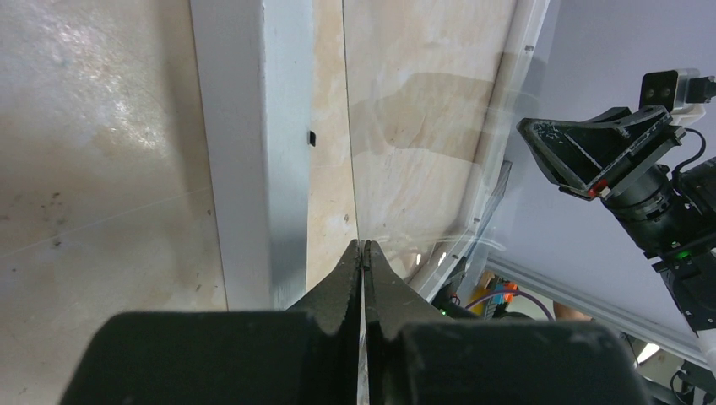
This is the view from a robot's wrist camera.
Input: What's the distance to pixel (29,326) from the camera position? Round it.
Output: 9 cm
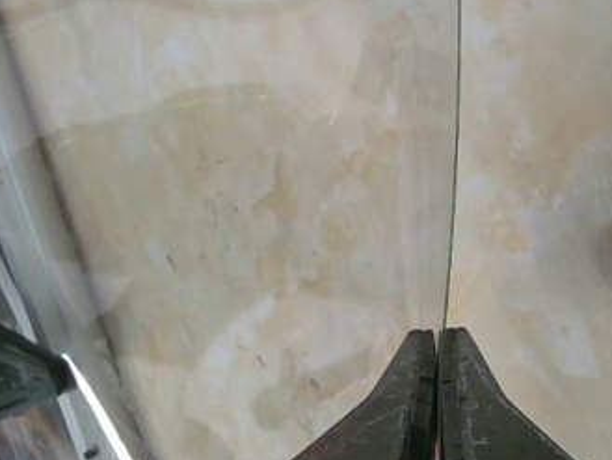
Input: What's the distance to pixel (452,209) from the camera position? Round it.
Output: 18 cm
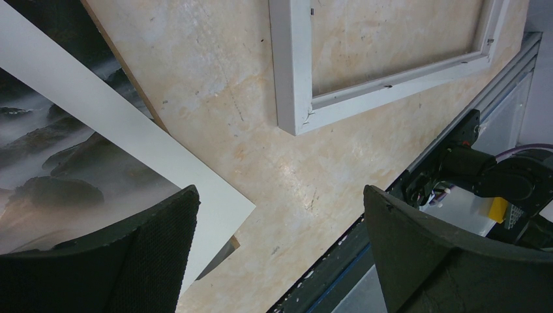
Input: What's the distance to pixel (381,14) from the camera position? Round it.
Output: 27 cm
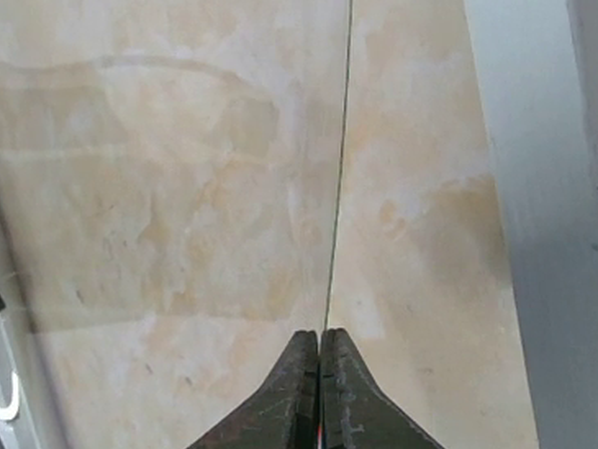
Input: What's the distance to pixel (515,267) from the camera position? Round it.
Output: 12 cm
